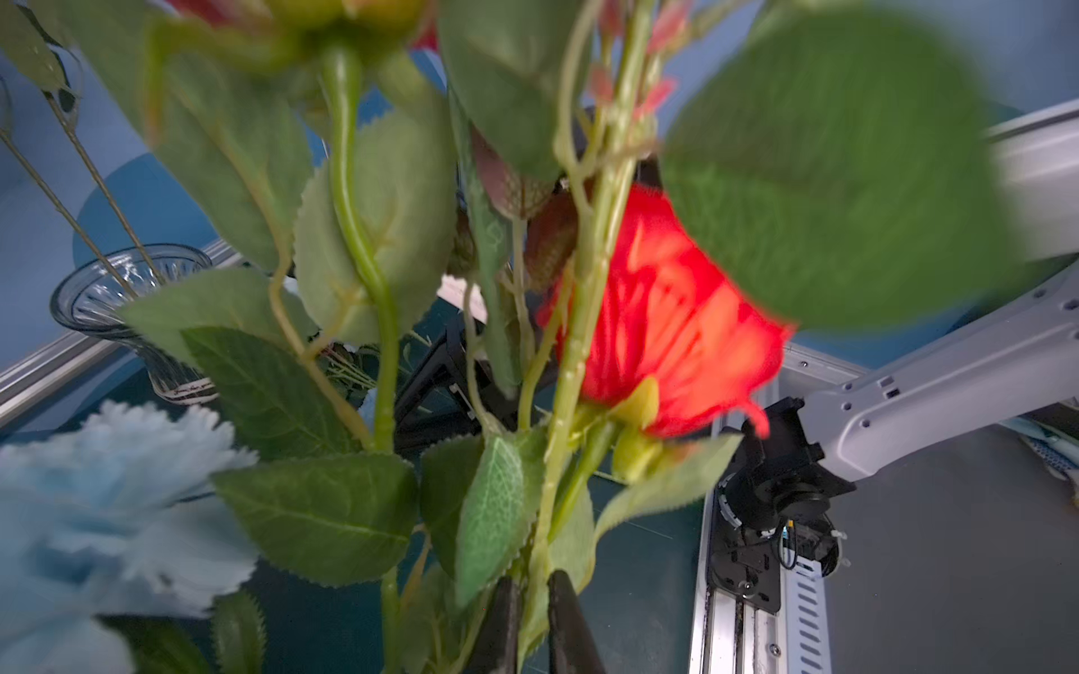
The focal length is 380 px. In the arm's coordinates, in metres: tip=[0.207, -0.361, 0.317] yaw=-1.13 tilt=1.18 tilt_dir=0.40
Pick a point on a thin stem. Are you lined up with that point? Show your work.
Thin stem: at (107, 263)
Spot straight below the gripper: (501, 667)
Error right in the image ~ -0.306 m
Error up in the image ~ 0.209 m
Image right, in the arm's axes = (cos(yaw), sin(yaw)) = (cos(-1.13), sin(-1.13)) = (0.427, -0.904)
Image up, in the arm's axes = (-sin(yaw), cos(yaw)) = (0.904, 0.427)
Move = error right * image right + error up * image up = -0.306 * (0.427, -0.904) + 0.209 * (0.904, 0.427) = (0.058, 0.366) m
New position = tip + move = (0.207, -0.361) + (0.058, 0.366) = (0.265, 0.005) m
Length of the move = sqrt(0.058**2 + 0.366**2) = 0.371 m
Lined up (within 0.02 m)? 0.371 >= 0.02, so no
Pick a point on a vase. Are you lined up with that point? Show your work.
Vase: at (87, 296)
Spot straight below the gripper: (501, 667)
Error right in the image ~ -0.311 m
Error up in the image ~ 0.187 m
Image right, in the arm's axes = (cos(yaw), sin(yaw)) = (cos(-1.13), sin(-1.13)) = (0.427, -0.904)
Image up, in the arm's axes = (-sin(yaw), cos(yaw)) = (0.904, 0.427)
Move = error right * image right + error up * image up = -0.311 * (0.427, -0.904) + 0.187 * (0.904, 0.427) = (0.036, 0.361) m
New position = tip + move = (0.207, -0.361) + (0.036, 0.361) = (0.243, 0.000) m
Length of the move = sqrt(0.036**2 + 0.361**2) = 0.363 m
Lined up (within 0.02 m)? 0.363 >= 0.02, so no
